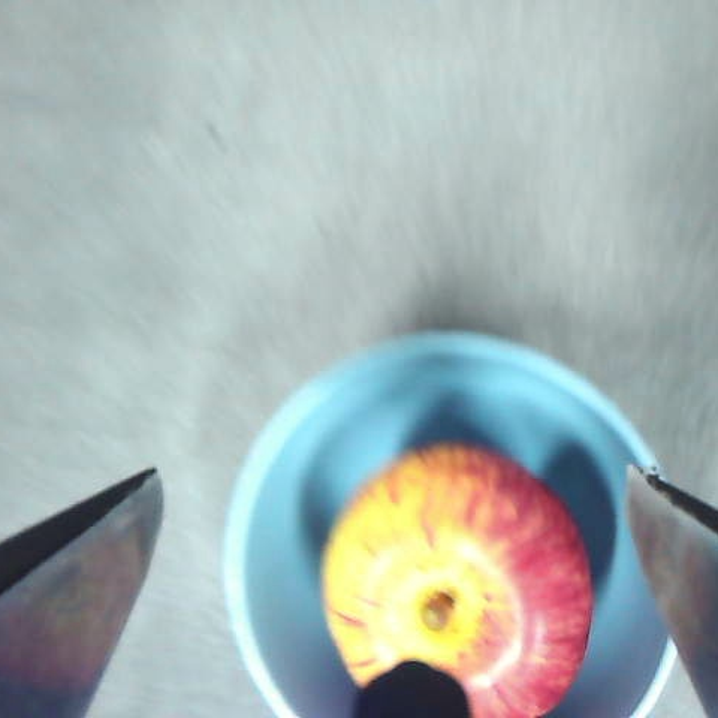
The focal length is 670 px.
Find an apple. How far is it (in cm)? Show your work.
Pixel: (459, 575)
Edge pixels: (329, 542), (591, 613)
Size in the image = sqrt((591 - 329)^2 + (613 - 542)^2) = 271 px
Physical size: about 7.0 cm
Distance from the camera = focal length * physical size / size in the image = 670 * 7.0 / 271 = 17.3 cm
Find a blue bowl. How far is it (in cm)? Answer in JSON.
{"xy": [289, 524], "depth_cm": 20.8}
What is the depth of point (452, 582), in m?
0.169
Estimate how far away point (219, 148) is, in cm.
25.6
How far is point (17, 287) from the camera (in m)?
0.263
